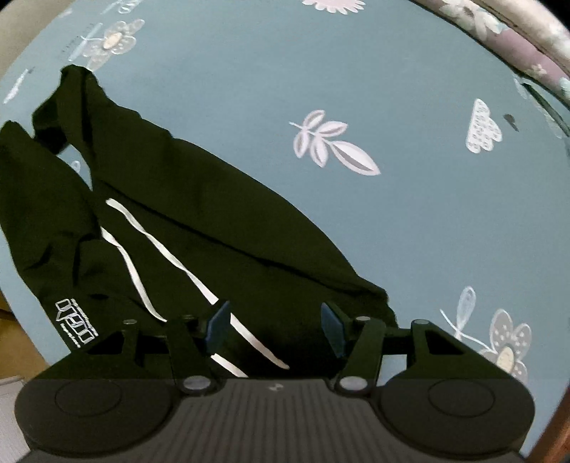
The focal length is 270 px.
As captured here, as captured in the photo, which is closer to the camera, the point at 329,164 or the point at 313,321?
the point at 313,321

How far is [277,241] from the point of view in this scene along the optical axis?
0.258 meters

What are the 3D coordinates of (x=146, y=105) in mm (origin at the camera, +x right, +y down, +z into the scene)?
(-188, -198, 308)

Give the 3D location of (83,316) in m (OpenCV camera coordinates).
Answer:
(-0.241, 0.089, 0.256)

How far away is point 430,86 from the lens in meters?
0.307

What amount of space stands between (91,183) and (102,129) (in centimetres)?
7.4

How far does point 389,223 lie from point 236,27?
0.389 meters

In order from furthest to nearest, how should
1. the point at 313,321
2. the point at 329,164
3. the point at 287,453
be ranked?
1. the point at 329,164
2. the point at 313,321
3. the point at 287,453

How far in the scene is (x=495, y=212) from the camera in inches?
10.89

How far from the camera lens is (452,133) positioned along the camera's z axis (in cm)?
29.4

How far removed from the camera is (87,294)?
255mm

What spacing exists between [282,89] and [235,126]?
8.1cm

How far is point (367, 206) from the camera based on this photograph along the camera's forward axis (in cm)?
28.0

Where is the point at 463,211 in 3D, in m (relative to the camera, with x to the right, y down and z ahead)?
(0.234, -0.042, 0.278)

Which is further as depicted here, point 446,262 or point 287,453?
point 446,262

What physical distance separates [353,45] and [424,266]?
13.43 inches

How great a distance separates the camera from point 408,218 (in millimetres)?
278

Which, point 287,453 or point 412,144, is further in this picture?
point 412,144

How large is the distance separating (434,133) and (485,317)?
0.252 meters

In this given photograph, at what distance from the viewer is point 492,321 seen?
257 millimetres

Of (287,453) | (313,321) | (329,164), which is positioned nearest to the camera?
(287,453)

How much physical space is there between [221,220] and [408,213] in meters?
0.207

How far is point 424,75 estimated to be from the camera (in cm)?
31.0
